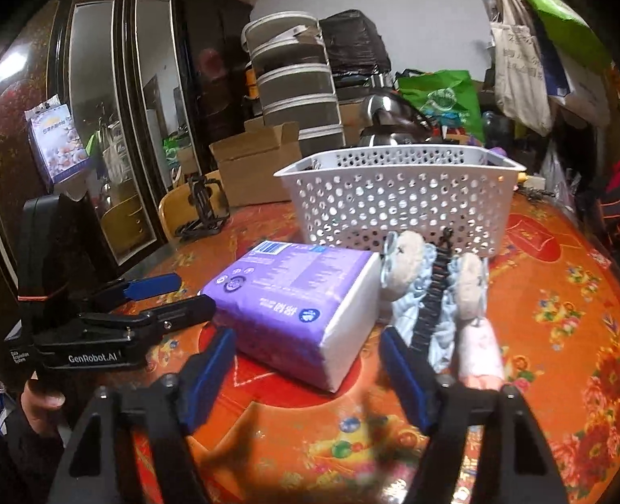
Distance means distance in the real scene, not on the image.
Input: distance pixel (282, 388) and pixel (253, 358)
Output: Somewhere around 4.6 cm.
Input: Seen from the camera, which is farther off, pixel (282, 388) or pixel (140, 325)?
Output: I'd go with pixel (282, 388).
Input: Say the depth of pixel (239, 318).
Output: Roughly 16.6 cm.
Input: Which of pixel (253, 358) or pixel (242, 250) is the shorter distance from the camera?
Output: Pixel (253, 358), I think.
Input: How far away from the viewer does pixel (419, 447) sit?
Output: Maybe 11.0 cm.
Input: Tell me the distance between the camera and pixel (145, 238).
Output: About 107.8 cm.
